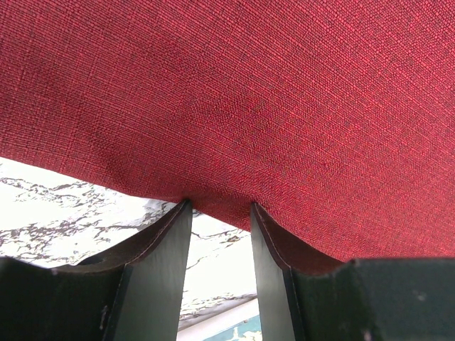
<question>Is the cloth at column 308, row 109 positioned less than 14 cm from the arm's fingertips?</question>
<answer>Yes.</answer>
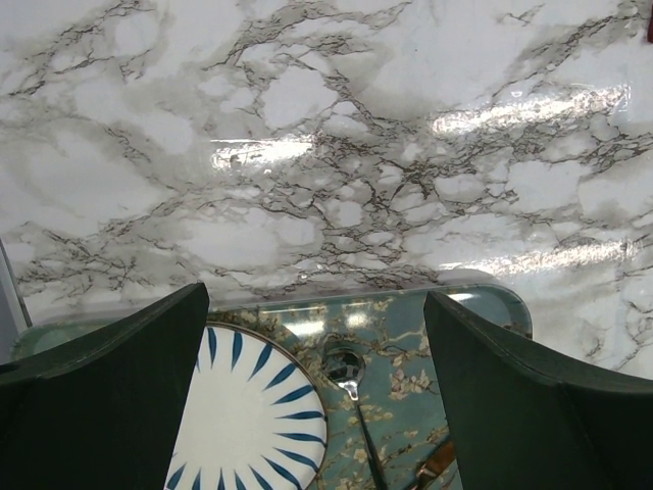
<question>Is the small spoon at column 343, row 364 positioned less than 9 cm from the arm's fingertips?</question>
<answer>No.</answer>
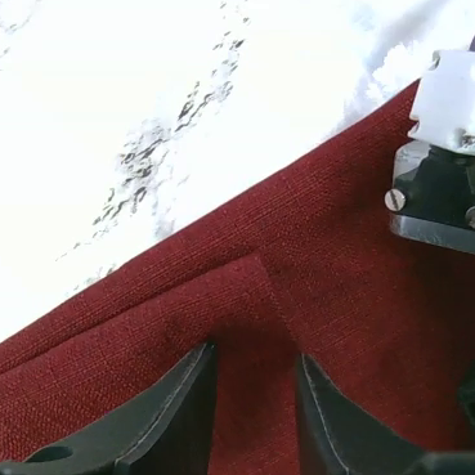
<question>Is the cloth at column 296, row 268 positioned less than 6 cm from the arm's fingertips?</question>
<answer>Yes.</answer>
